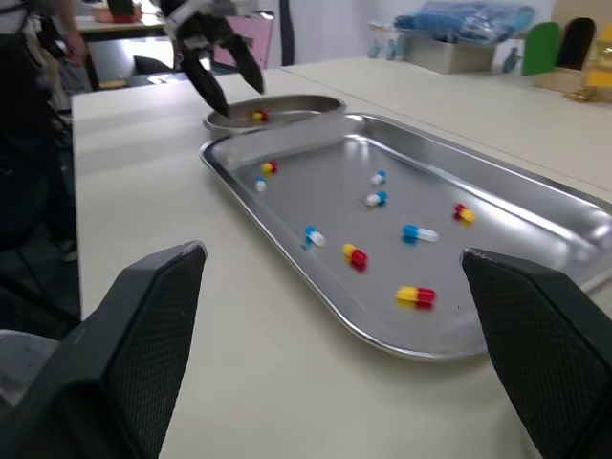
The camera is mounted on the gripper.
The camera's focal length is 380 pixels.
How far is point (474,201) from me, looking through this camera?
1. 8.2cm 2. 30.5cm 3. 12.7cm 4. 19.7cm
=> 2.
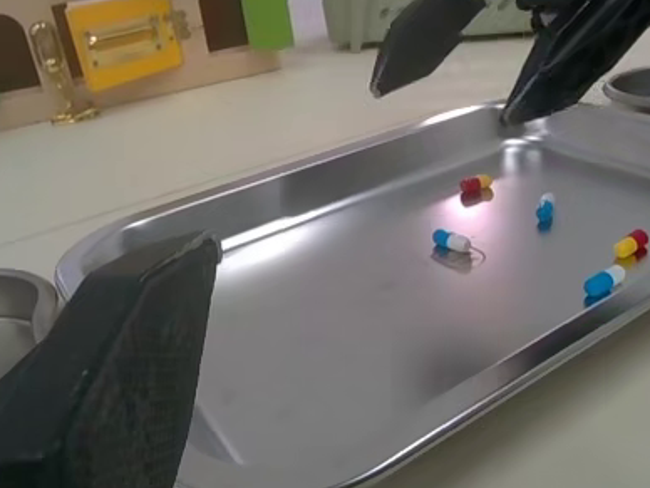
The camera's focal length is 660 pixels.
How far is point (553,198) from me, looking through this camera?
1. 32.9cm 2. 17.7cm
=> 1.
